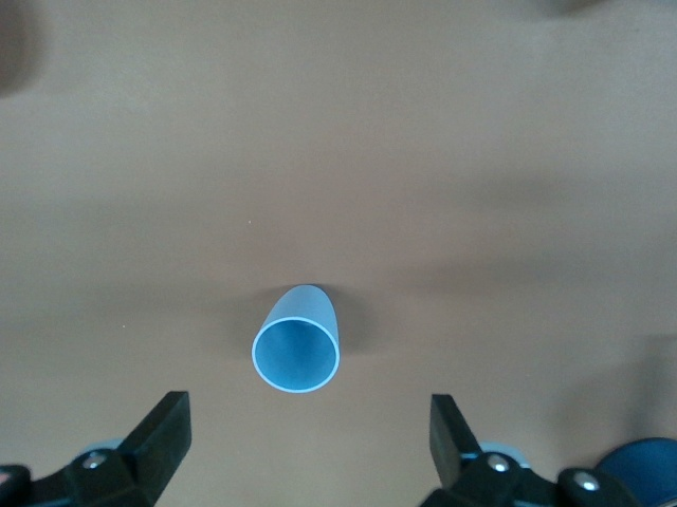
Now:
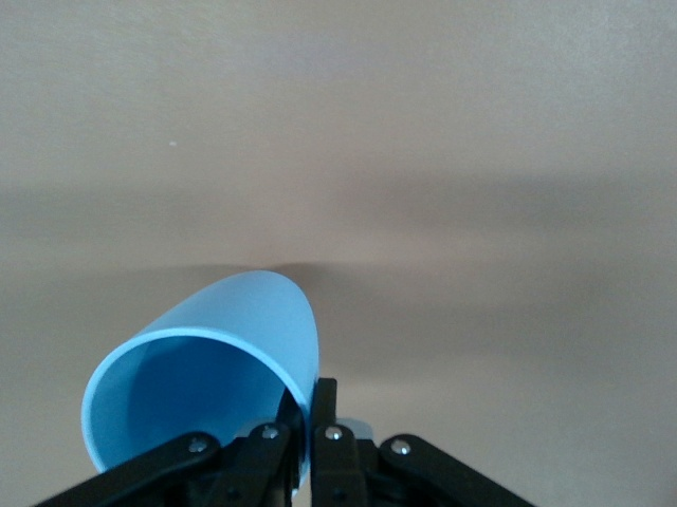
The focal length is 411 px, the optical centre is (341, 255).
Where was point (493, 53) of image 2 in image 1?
[412, 172]
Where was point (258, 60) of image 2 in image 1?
[293, 180]
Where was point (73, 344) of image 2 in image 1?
[193, 329]
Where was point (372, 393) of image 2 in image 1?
[361, 353]
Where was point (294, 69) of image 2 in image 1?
[311, 184]
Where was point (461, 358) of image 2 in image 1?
[411, 332]
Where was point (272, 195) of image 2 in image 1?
[302, 246]
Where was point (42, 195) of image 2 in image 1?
[182, 250]
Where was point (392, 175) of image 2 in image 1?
[365, 234]
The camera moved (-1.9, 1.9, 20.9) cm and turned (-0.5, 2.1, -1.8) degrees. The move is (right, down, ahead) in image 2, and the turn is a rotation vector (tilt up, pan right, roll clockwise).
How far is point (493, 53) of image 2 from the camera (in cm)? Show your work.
Same point in image 1: (412, 172)
Lens distortion: small
Without the rotation = (412, 172) rotated by (0.5, -2.1, 1.8) degrees = (399, 171)
Shift in y = 171 - 53 = 118 px
Pixels from centre = 171 - 255 = -84 px
Depth = (focal length * move down - pixels from centre * move ahead) / shift = (411 * 1.9 - (-84) * 20.9) / 118 = (780.9 - (-1755.6)) / 118 = 2536.5 / 118 = 21.5 cm
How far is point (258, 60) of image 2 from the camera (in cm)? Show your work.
Same point in image 1: (293, 180)
Lens distortion: small
Without the rotation = (293, 180) rotated by (0.5, -2.1, 1.8) degrees = (280, 174)
Shift in y = 174 - 60 = 114 px
Pixels from centre = 174 - 255 = -81 px
Depth = (focal length * move down - pixels from centre * move ahead) / shift = (411 * 1.9 - (-81) * 20.9) / 114 = (780.9 - (-1692.9)) / 114 = 2473.8 / 114 = 21.7 cm
